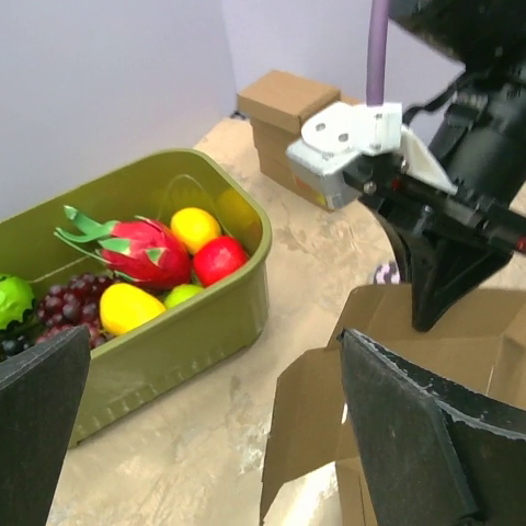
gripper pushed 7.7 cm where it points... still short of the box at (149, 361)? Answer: Yes.
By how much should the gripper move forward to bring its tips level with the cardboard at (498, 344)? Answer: ~11.0 cm.
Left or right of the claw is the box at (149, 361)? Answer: Left.
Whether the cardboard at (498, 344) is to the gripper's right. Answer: Yes.
